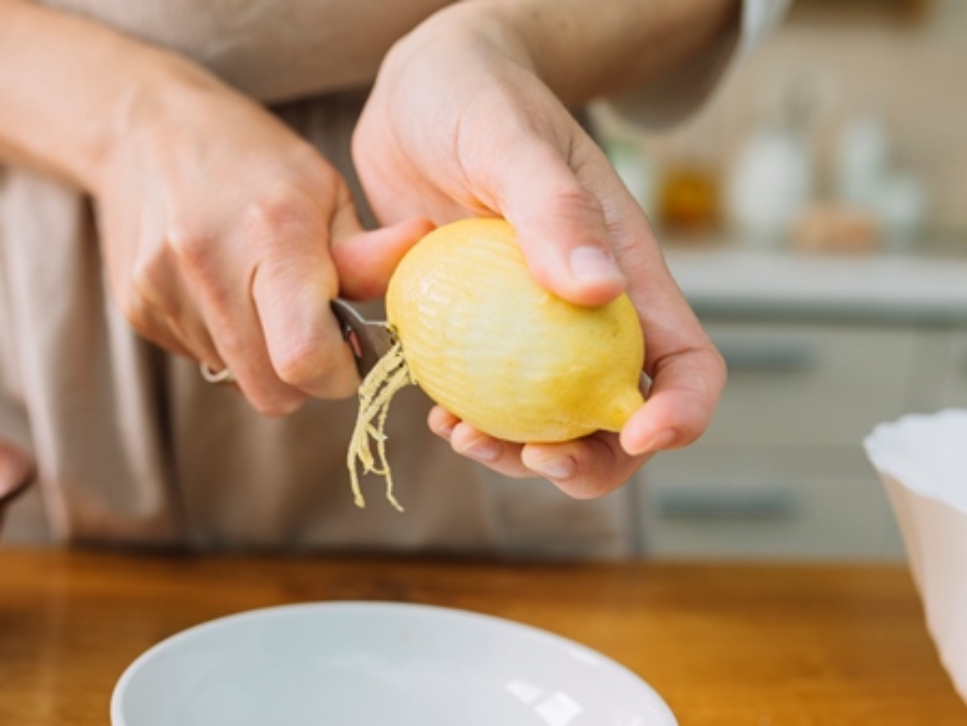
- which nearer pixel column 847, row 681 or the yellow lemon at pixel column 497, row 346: yellow lemon at pixel column 497, row 346
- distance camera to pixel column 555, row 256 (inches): 22
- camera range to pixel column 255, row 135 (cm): 71
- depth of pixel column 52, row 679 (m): 0.68
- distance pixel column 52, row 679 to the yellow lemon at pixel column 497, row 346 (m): 0.22
